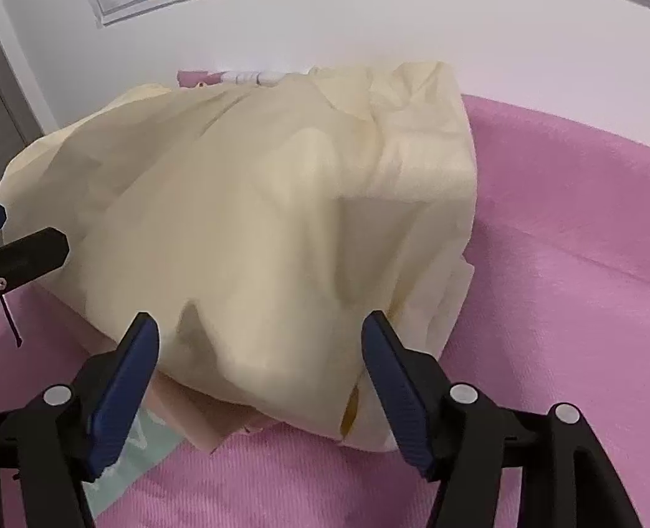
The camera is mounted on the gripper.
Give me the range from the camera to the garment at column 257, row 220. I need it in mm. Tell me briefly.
151 mm, roughly.
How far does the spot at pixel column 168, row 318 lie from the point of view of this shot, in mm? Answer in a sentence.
That's 141 mm.
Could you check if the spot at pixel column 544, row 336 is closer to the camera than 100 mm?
No
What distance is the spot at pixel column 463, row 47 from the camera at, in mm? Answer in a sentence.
The spot at pixel column 463, row 47 sits about 227 mm away.
